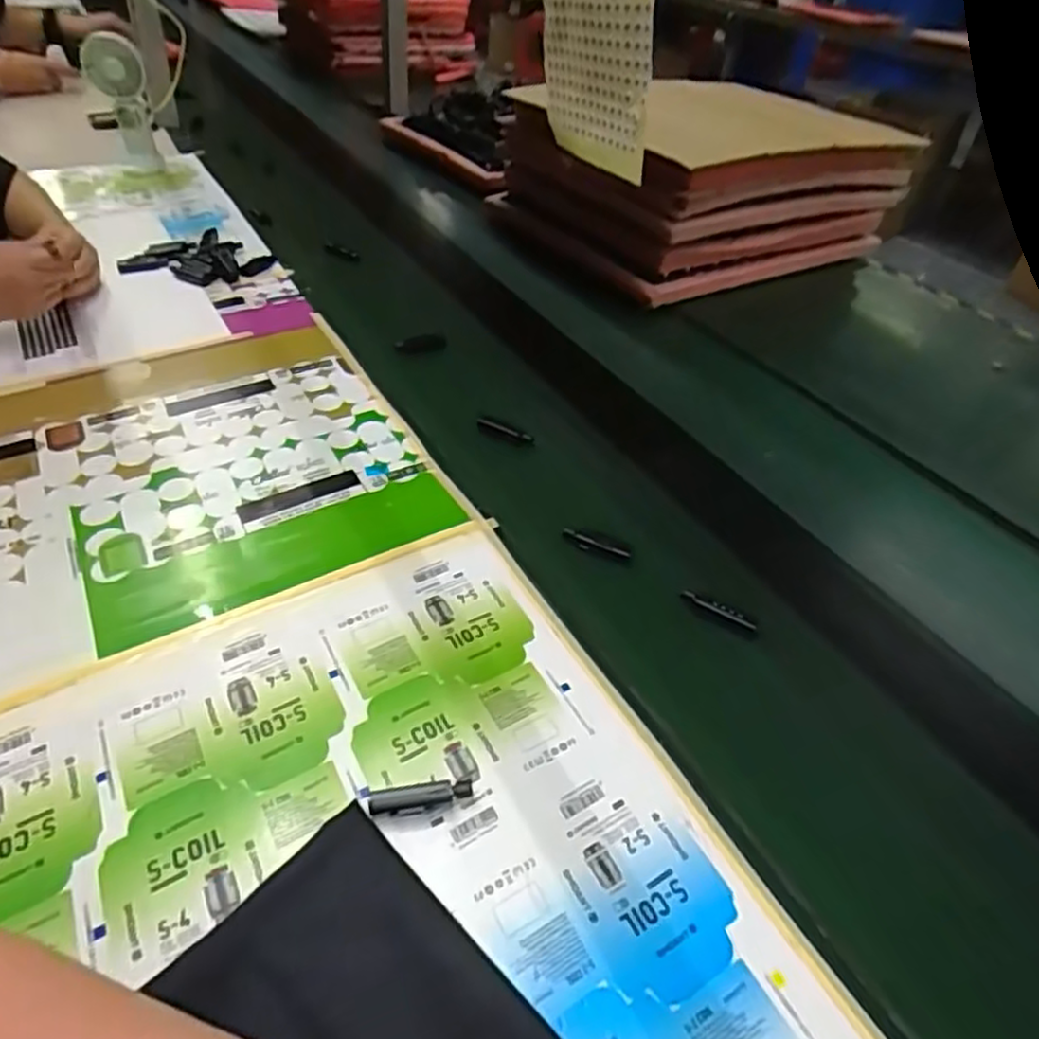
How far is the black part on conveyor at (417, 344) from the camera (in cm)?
77.7
